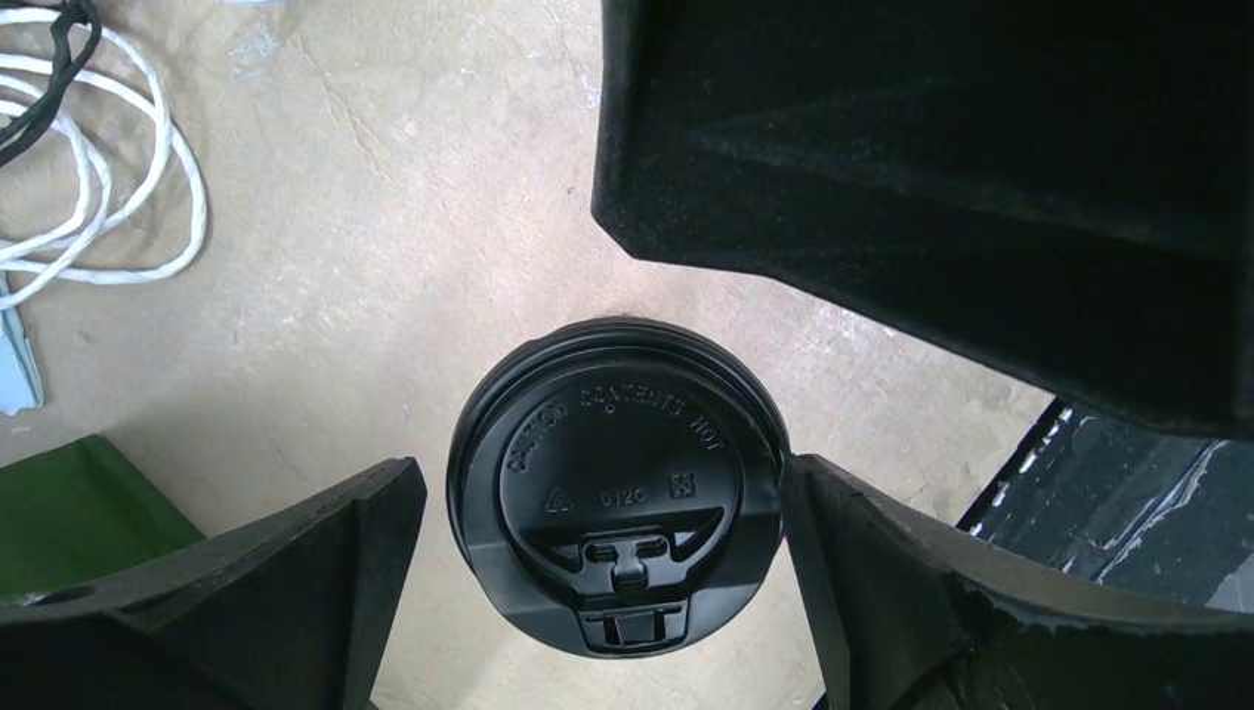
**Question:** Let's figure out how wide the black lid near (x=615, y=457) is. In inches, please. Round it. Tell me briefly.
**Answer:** It's about 3 inches across.

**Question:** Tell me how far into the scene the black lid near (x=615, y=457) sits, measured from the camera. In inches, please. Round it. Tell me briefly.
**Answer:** The black lid near (x=615, y=457) sits about 6 inches away.

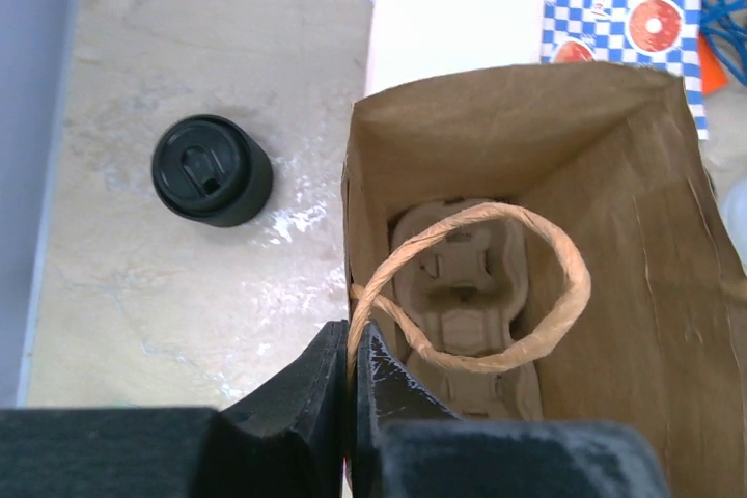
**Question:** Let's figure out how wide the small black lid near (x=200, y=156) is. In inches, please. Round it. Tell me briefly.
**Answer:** It's about 3 inches across.

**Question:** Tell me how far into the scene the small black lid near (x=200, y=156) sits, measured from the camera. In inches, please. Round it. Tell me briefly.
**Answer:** The small black lid near (x=200, y=156) sits about 14 inches away.

